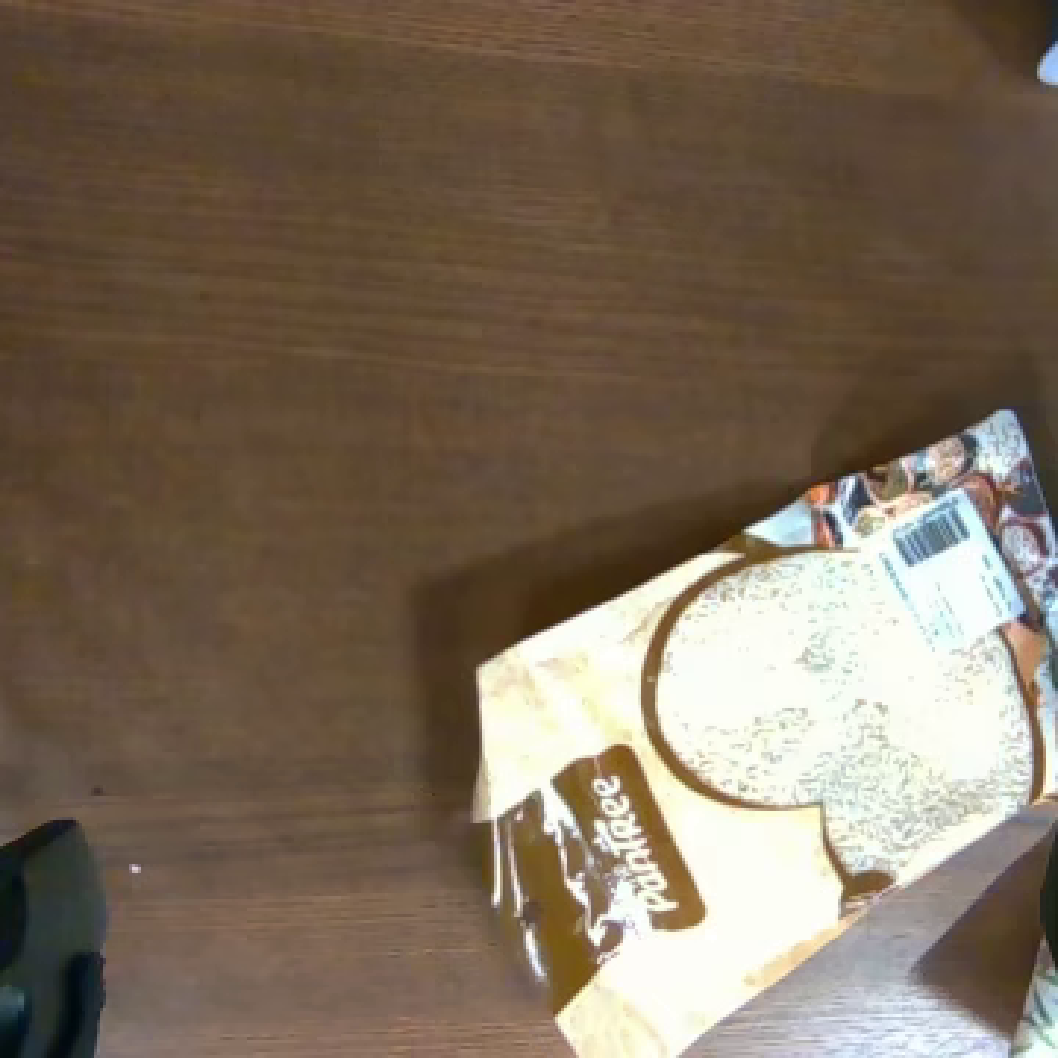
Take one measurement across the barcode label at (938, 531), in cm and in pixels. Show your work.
Physical size ≈ 2.4 cm
Endpoints: (899, 551), (962, 520)
Size in the image = √((962 - 899)² + (551 - 520)²) = 70 px
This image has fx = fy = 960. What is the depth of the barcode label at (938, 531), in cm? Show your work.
Distance = focal length × physical size / size in the image = 960 × 2.4 / 70 = 32.9 cm
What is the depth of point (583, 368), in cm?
32.6
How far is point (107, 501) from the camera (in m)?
0.305
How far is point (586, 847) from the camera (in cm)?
31.0
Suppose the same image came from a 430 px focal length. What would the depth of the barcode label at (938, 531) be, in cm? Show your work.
Distance = focal length × physical size / size in the image = 430 × 2.4 / 70 = 14.7 cm
